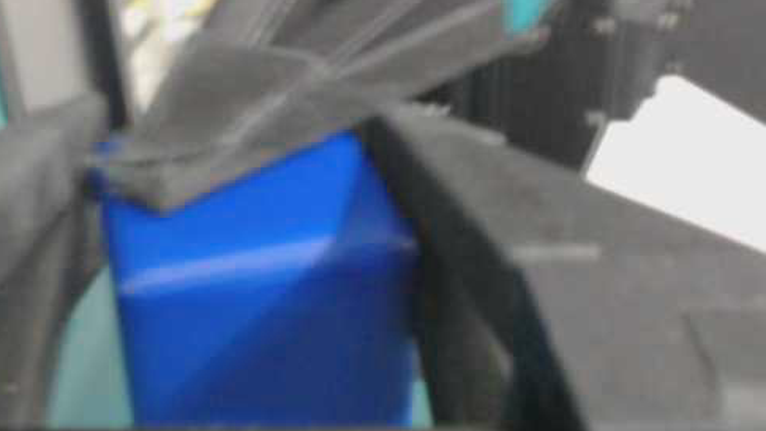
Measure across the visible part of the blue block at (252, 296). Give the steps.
True size ≈ 3.9 cm
Edge pixels: (119, 316), (413, 274)
Size in pixels = √((413 - 119)² + (316 - 274)²) = 297 px
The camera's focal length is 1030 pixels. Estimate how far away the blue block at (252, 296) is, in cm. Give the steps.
Distance = focal length · true size / size in pixels = 1030 · 3.9 / 297 = 13.5 cm
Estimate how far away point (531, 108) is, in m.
0.228
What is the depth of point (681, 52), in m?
0.233
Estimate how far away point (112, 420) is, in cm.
62.9
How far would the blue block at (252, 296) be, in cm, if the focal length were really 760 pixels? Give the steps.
Distance = focal length · true size / size in pixels = 760 · 3.9 / 297 = 10.0 cm
